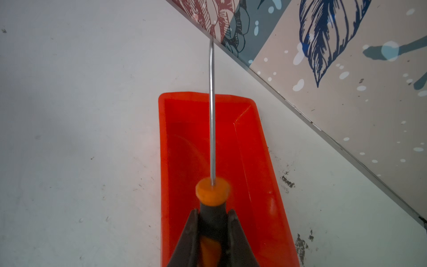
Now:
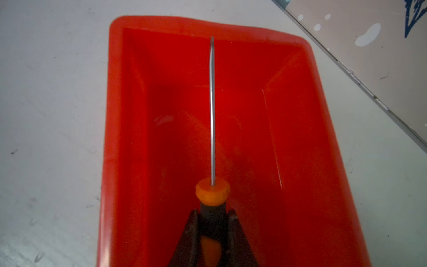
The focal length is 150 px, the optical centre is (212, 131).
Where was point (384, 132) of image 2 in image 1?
[316, 145]
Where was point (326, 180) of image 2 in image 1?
[266, 168]
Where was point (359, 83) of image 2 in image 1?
[301, 113]
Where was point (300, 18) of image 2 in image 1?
[259, 73]
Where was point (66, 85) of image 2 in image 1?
[118, 124]
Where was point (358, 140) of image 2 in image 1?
[299, 151]
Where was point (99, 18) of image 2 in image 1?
[135, 83]
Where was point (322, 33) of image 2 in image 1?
[273, 82]
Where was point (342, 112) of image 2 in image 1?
[287, 133]
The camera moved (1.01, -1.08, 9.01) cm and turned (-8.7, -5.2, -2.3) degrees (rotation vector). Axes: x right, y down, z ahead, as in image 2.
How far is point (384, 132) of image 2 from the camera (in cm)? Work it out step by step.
Same point in image 1: (316, 145)
Lens distortion: small
With the camera's turn undone = (316, 145) rotated by (8.7, 5.2, 2.3) degrees = (337, 127)
Shift in x = 337 − 384 = -47 px
Pixels from centre = 337 − 212 = 125 px
Depth = (focal length × move right − pixels from centre × move ahead) / shift = (150 × 1.01 − 125 × 9.01) / (-47) = (151.5 − 1126.25) / (-47) = -974.75 / (-47) = 20.7 cm
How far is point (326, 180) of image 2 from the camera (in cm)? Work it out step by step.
Same point in image 1: (266, 168)
Lens distortion: small
With the camera's turn undone = (266, 168) rotated by (8.7, 5.2, 2.3) degrees = (279, 148)
Shift in x = 279 − 326 = -47 px
Pixels from centre = 279 − 212 = 67 px
Depth = (focal length × move right − pixels from centre × move ahead) / shift = (150 × 1.01 − 67 × 9.01) / (-47) = (151.5 − 603.67) / (-47) = -452.17 / (-47) = 9.6 cm
